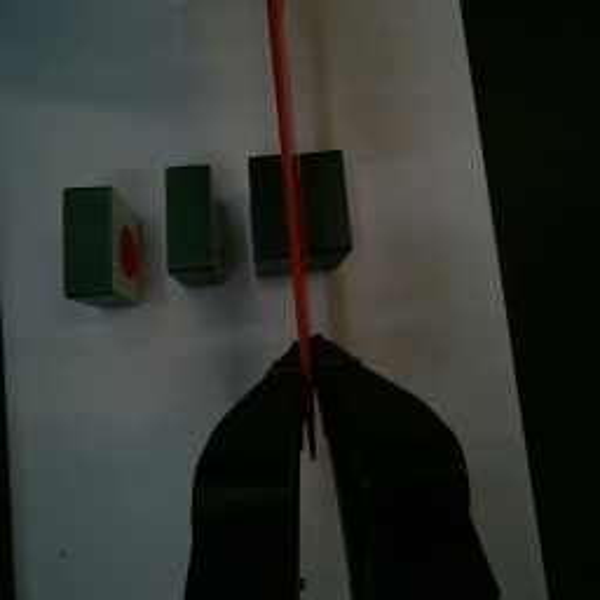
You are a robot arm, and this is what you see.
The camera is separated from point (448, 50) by 8.1 in.
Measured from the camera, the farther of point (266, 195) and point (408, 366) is point (408, 366).
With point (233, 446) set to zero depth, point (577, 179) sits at 4.8 in.
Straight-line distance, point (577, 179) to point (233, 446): 8.7 in.
